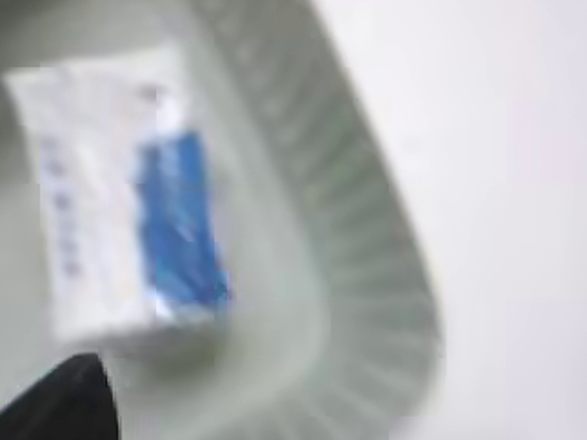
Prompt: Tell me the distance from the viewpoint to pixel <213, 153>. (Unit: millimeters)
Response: About 367 mm from the camera.

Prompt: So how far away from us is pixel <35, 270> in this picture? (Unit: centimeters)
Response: Depth: 35 cm.

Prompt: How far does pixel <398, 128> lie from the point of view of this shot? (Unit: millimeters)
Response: 357 mm from the camera.

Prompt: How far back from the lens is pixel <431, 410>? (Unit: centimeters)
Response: Approximately 34 cm.

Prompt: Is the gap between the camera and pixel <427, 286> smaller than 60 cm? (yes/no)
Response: yes

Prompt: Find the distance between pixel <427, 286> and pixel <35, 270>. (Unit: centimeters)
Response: Around 15 cm.

